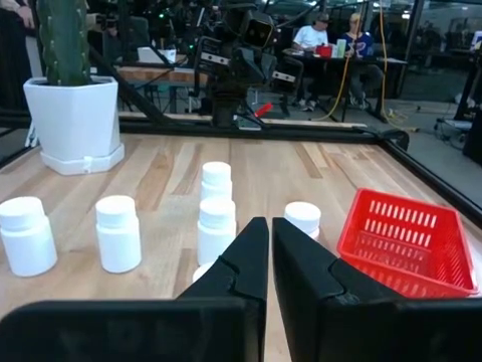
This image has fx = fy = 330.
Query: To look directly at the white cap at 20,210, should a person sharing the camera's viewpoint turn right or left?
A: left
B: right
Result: A
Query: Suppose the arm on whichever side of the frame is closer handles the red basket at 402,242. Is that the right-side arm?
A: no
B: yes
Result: B
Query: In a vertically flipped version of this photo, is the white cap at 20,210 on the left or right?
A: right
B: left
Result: B
